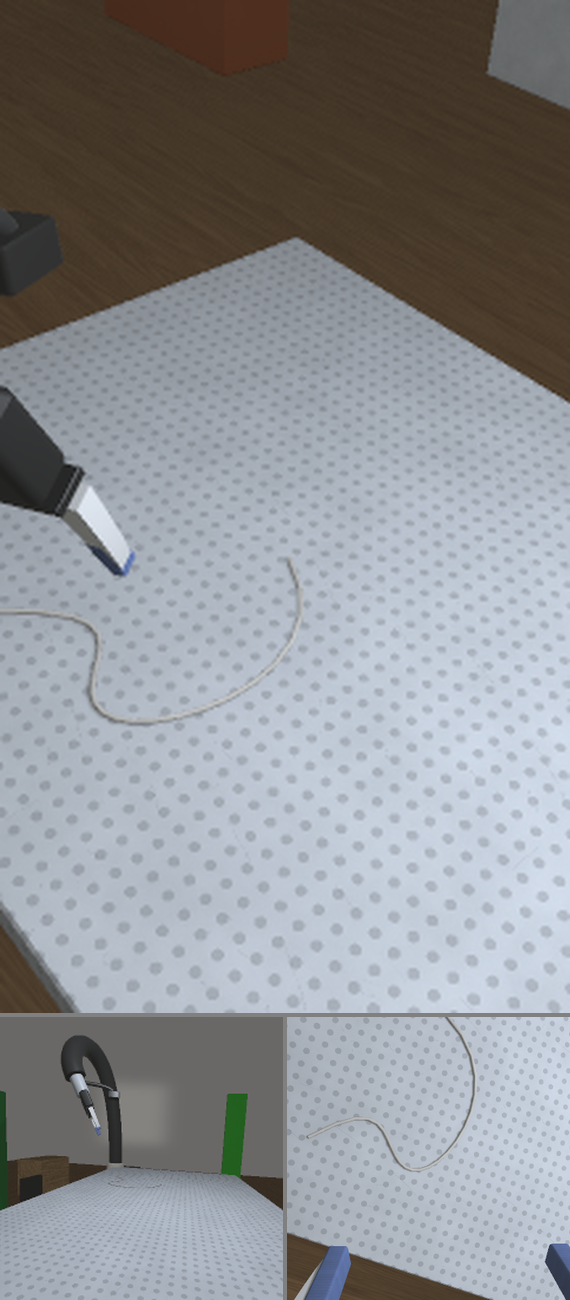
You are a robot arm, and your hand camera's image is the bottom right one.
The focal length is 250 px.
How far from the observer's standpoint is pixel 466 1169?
29.8cm

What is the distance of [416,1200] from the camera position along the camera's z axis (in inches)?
11.30

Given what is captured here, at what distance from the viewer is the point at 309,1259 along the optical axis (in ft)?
2.765

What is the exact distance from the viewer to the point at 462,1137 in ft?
0.977

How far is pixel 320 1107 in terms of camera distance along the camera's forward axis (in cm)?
26.9

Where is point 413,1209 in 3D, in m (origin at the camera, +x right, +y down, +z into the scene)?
(-0.017, 0.059, 0.286)

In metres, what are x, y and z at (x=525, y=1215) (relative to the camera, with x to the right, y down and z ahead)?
(0.121, 0.071, 0.312)

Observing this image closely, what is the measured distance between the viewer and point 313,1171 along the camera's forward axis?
0.267m

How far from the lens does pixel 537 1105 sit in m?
0.316

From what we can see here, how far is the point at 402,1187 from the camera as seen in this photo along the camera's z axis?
0.284 metres

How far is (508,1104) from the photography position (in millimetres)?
309
